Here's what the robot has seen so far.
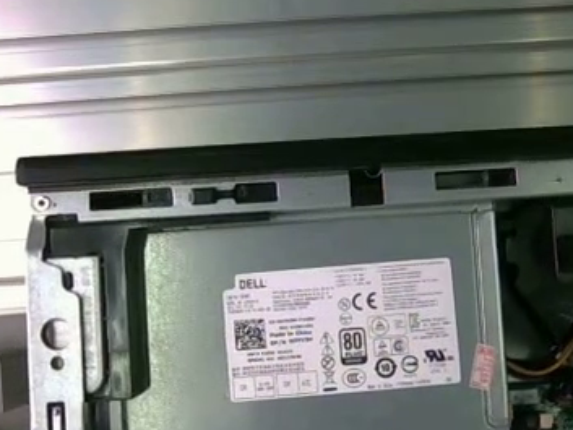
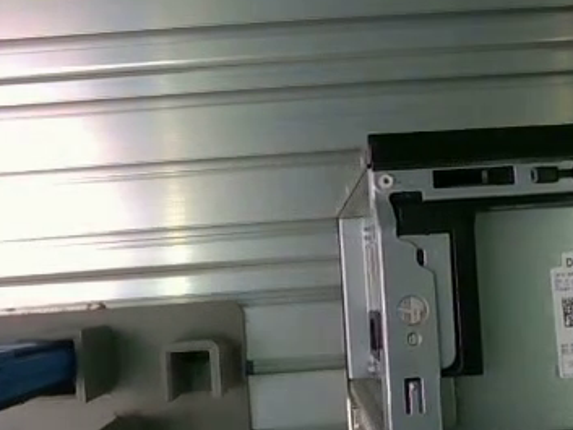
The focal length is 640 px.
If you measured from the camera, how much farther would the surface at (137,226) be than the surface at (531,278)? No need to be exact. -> approximately 17 centimetres
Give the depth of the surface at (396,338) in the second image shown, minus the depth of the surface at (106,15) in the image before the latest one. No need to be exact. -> -20 centimetres
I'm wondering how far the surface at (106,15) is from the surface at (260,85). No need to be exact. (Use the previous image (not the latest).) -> approximately 10 centimetres
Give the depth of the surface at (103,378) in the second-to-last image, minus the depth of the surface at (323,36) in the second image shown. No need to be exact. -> -19 centimetres
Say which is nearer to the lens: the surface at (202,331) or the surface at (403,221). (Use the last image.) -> the surface at (403,221)
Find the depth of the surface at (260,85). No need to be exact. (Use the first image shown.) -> approximately 39 centimetres
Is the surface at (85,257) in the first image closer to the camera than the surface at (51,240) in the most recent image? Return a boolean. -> true
